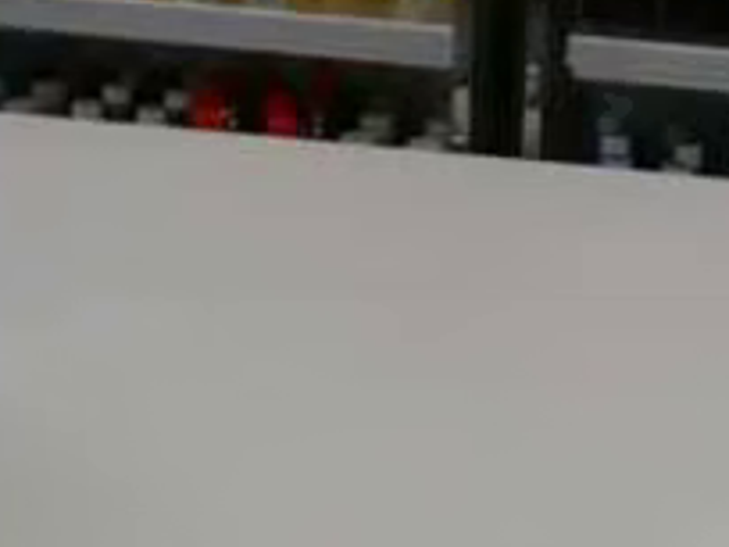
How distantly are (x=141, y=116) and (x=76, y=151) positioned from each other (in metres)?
0.713

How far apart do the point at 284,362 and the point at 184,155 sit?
207 millimetres

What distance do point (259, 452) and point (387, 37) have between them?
0.767 m

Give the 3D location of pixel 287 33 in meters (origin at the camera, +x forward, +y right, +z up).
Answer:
(1.144, -0.066, 0.222)

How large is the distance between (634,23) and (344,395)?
0.760 metres

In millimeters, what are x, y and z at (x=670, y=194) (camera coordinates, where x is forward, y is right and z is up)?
(591, 156, 41)

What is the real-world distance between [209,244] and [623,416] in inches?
8.42

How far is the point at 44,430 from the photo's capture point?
1.404 feet

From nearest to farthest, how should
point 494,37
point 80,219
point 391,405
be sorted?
point 391,405, point 80,219, point 494,37

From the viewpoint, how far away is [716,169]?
4.045ft

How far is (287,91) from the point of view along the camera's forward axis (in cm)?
130.1

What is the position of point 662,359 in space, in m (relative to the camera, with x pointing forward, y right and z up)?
(0.458, 0.119, -0.034)

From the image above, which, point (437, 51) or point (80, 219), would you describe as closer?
point (80, 219)

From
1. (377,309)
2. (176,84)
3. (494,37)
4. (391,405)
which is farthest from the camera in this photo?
(176,84)

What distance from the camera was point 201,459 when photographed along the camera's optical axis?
0.410 m

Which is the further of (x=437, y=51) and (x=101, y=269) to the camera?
(x=437, y=51)

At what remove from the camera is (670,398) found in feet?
1.418

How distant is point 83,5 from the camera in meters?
1.183

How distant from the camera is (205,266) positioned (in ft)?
1.744

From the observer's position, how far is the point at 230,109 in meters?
1.279

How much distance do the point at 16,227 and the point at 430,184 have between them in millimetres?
192

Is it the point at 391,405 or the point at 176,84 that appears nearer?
the point at 391,405

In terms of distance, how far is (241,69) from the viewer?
1.346 metres
